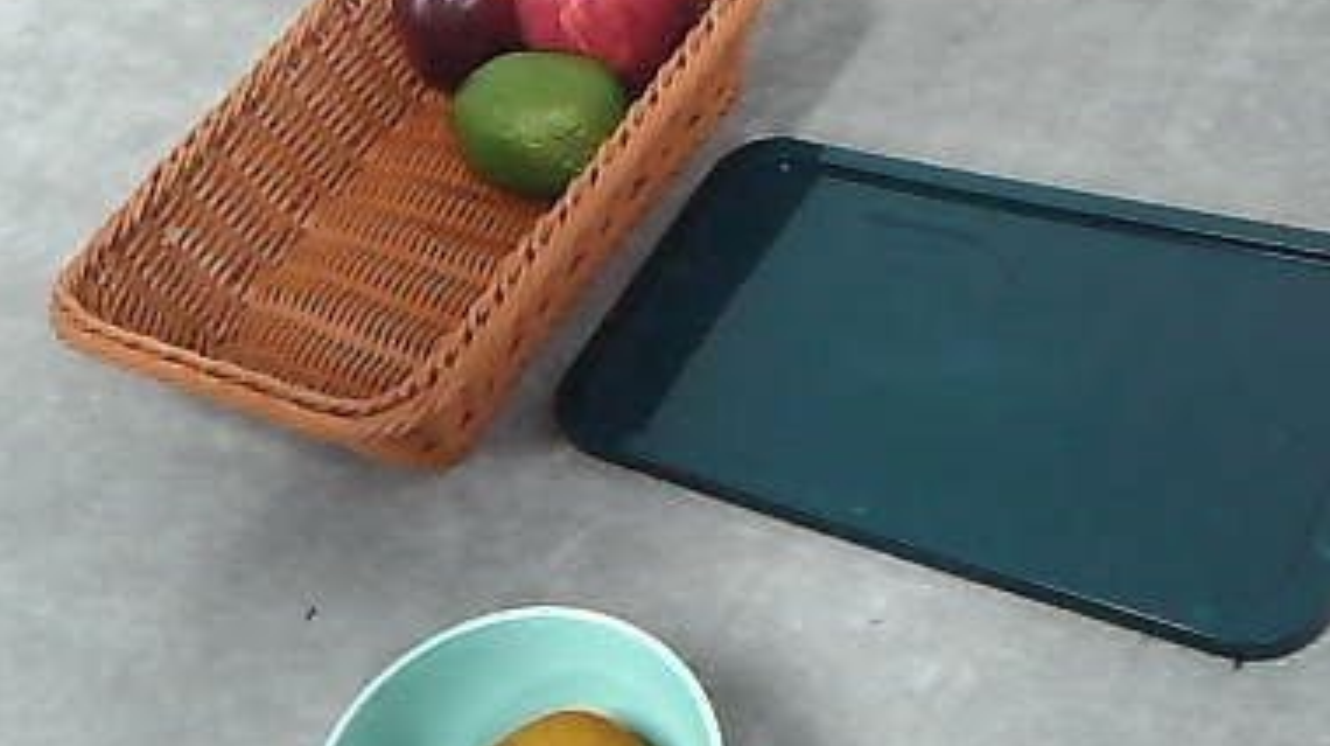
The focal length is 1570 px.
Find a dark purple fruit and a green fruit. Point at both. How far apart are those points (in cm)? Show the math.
Dark purple fruit: pixel (460, 5), depth ≈ 63.8 cm
Green fruit: pixel (540, 117), depth ≈ 59.1 cm
Difference across the image ≈ 6.6 cm
Depth difference = 63.8 - 59.1 = 4.7 cm
Straight-line distance = sqrt(difference across the image^2 + depth difference^2) = sqrt(6.6^2 + 4.7^2) = 8.1 cm
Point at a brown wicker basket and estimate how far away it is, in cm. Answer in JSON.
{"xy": [400, 169], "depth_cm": 67.3}
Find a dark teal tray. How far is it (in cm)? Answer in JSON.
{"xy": [1009, 383], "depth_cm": 52.6}
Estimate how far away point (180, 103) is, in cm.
76.7
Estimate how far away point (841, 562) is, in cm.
50.7
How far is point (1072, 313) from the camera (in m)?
0.536
